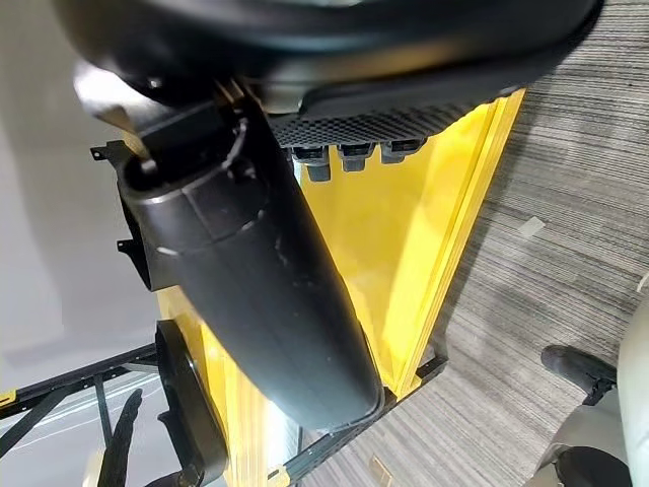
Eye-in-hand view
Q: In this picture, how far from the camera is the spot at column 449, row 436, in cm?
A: 88.5 cm.
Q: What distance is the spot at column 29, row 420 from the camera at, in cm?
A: 63.0 cm.
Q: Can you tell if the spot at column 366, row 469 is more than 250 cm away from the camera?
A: Nope.
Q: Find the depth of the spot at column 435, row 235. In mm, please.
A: 486 mm.
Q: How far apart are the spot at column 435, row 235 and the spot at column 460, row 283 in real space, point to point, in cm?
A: 32.7 cm.
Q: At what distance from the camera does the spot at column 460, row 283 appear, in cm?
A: 75.3 cm.
